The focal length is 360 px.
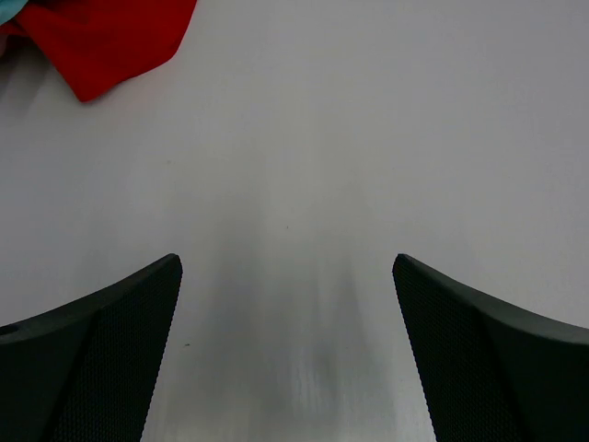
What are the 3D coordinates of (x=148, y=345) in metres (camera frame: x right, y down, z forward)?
(-0.048, 0.040, 0.118)

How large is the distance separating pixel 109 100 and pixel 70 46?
3.9 cm

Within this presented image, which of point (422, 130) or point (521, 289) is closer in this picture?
point (521, 289)

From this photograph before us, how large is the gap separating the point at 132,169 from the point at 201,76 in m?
0.09

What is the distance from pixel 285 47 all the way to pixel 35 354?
0.867 feet

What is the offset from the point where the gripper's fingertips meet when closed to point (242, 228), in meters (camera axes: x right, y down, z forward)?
(-0.027, -0.015, 0.061)

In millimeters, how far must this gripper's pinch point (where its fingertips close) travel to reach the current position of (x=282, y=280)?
52

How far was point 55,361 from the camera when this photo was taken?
0.07m

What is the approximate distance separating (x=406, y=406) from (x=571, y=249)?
0.14 m

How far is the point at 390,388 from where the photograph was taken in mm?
181

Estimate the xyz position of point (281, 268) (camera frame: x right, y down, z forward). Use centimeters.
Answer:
(-0.8, 2.5, 20.2)

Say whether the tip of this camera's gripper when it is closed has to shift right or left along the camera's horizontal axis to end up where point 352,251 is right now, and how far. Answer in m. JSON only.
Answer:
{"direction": "right", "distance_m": 0.037}

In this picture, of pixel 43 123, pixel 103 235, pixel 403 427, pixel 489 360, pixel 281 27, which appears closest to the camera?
pixel 489 360

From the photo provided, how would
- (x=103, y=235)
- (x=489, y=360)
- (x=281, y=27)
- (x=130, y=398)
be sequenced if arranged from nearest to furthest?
1. (x=489, y=360)
2. (x=130, y=398)
3. (x=103, y=235)
4. (x=281, y=27)

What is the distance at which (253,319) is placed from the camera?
190 millimetres

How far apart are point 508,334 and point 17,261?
0.743ft

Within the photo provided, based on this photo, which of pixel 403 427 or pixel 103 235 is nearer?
pixel 403 427

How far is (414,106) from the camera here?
26.0 centimetres

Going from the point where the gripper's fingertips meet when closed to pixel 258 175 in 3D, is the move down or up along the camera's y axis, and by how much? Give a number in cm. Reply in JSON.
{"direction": "up", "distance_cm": 4.8}

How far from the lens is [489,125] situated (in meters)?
0.26

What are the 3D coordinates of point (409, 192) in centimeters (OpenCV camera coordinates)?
(7.3, -1.9, 22.9)

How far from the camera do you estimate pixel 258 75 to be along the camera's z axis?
260 millimetres

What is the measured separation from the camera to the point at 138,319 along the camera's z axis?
11.0 cm

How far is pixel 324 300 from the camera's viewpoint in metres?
0.20

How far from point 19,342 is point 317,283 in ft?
0.49

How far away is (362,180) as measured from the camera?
231mm

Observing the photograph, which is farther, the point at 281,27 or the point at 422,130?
the point at 281,27
